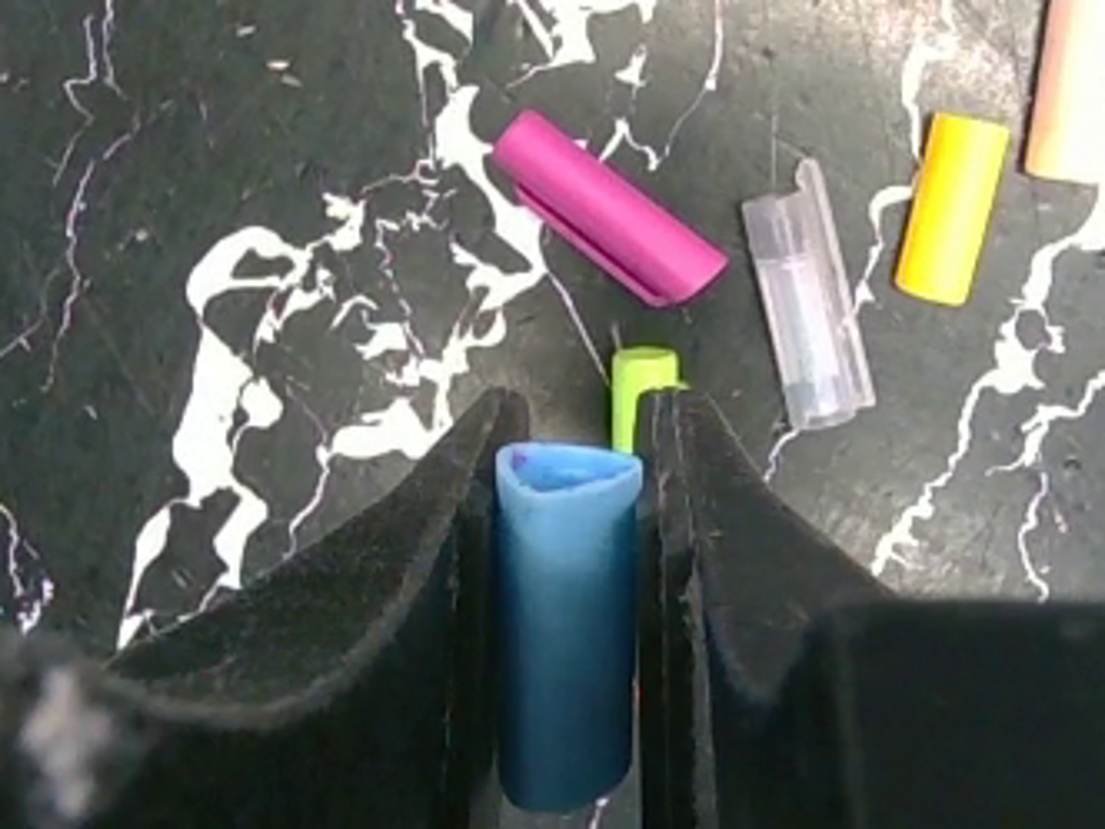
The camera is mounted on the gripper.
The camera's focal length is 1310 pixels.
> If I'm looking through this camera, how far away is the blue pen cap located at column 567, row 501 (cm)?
11.2 cm
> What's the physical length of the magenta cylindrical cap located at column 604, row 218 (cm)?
4.1 cm
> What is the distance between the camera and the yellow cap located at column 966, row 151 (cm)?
21.4 cm
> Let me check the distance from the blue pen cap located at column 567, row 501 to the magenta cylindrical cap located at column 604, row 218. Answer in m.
0.107 m
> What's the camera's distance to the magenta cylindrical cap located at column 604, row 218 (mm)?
215 mm
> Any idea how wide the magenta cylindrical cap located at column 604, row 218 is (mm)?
14 mm
